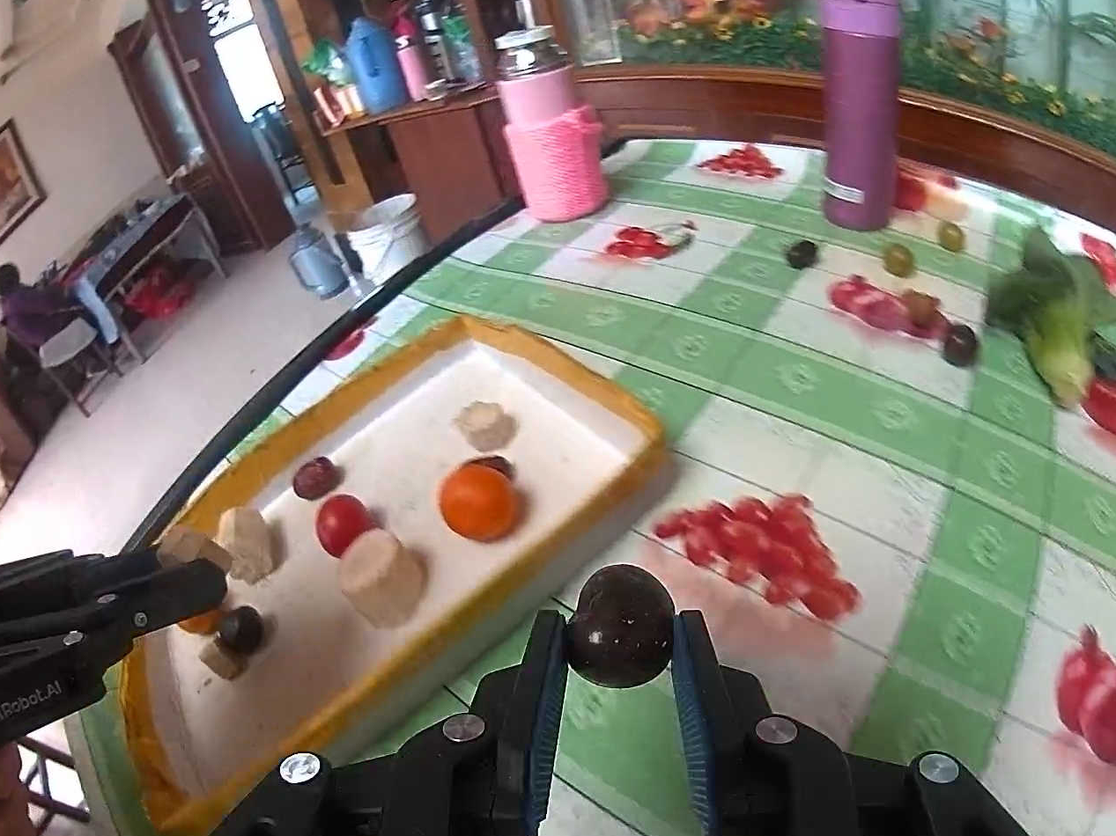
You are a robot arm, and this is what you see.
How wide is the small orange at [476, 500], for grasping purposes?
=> about 3.8 cm
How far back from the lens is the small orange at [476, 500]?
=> about 23.4 cm
